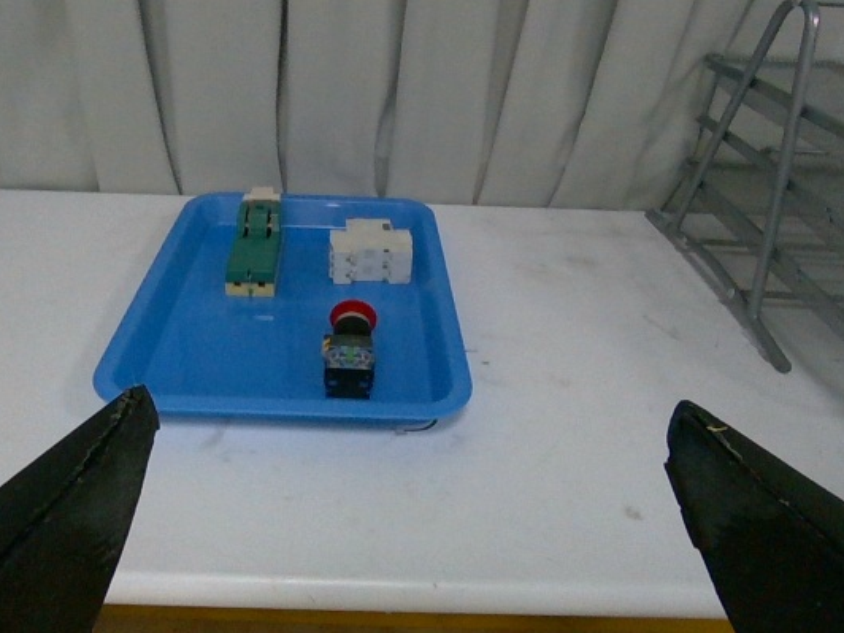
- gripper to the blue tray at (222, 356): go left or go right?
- Left, no doubt.
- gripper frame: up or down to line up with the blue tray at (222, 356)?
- You'd move down.
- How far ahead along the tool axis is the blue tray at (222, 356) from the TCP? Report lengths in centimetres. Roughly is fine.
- It's 32 centimetres.
